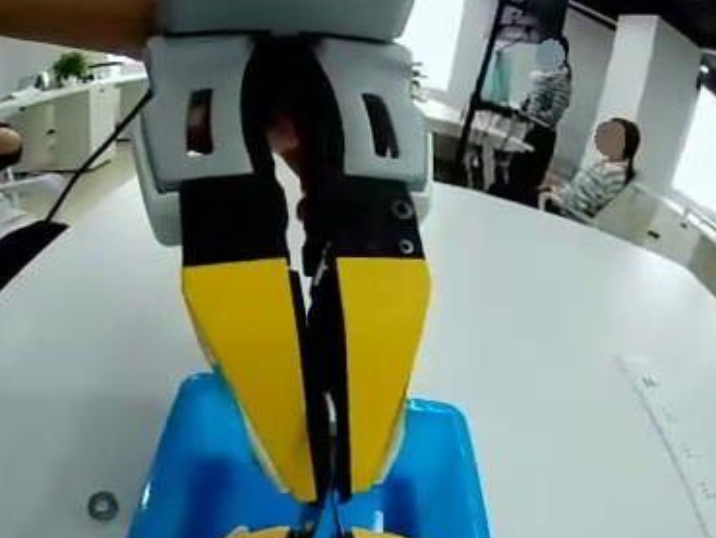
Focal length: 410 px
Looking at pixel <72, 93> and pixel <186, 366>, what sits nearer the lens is pixel <186, 366>.
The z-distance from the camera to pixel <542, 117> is 1.79 meters.
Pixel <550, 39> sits 1.41 meters from the camera.
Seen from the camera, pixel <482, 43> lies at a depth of 3.62 meters.
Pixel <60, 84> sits 2.64 meters from the camera.
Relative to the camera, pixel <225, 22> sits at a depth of 0.10 meters.
